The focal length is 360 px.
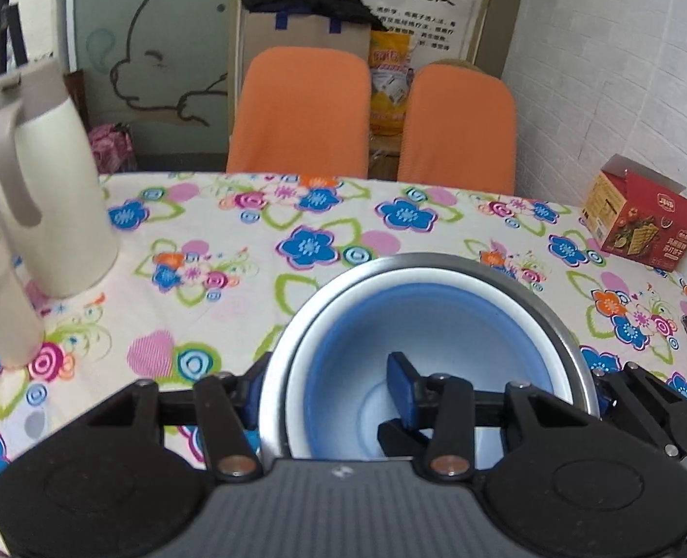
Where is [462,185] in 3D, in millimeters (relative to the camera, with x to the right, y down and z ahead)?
(360, -283, 1036)

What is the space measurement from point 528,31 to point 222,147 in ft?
4.526

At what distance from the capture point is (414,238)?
0.490 meters

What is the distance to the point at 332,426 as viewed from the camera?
0.140 meters

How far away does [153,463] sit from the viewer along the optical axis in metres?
0.055

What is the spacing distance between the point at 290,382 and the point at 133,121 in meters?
1.708

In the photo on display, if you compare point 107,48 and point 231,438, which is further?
point 107,48

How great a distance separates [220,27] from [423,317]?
4.857 feet

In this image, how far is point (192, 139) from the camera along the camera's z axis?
1444mm

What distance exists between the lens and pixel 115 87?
120.6 centimetres

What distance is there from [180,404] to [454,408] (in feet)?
0.237

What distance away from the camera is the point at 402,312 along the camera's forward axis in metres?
0.148

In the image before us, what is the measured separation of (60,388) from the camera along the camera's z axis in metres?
0.260

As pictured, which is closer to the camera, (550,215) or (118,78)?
(550,215)

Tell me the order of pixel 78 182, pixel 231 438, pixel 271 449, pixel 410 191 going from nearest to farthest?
pixel 231 438
pixel 271 449
pixel 78 182
pixel 410 191

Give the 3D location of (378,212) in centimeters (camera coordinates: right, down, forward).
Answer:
(5.2, -9.8, 52.5)

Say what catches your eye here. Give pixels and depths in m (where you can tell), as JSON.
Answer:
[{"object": "white bowl", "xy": [504, 298], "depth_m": 0.147}, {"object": "steel bowl", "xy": [563, 332]}, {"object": "floral cloth", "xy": [236, 250], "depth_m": 0.432}, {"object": "red snack box", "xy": [641, 216], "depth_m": 0.474}, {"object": "blue bowl", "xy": [431, 317], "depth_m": 0.153}, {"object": "cream thermos jug", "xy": [51, 181], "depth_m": 0.256}]

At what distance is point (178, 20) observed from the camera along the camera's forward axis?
1.058 metres
